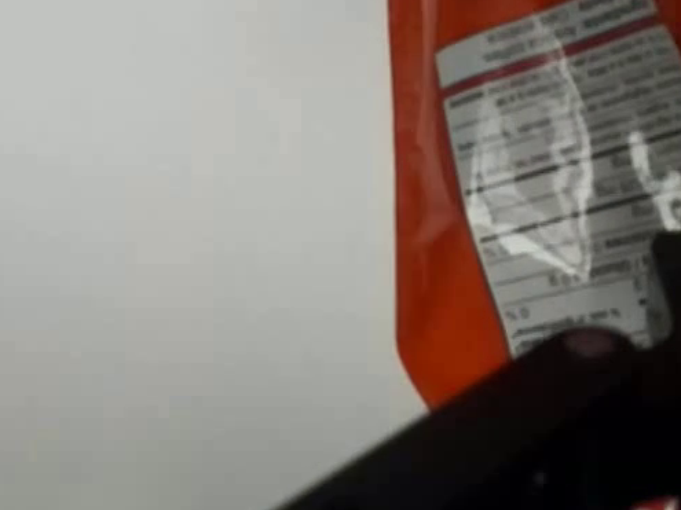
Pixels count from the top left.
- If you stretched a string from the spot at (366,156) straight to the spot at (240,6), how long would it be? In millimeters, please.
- Straight line: 80 millimeters.
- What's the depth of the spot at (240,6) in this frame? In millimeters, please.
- I'd estimate 326 millimeters.
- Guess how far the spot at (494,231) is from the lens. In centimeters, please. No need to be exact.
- Estimated at 17 centimeters.
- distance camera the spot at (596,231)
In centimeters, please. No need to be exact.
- I'd estimate 17 centimeters.
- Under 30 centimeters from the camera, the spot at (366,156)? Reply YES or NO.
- NO
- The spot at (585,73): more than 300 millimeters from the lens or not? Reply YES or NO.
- NO
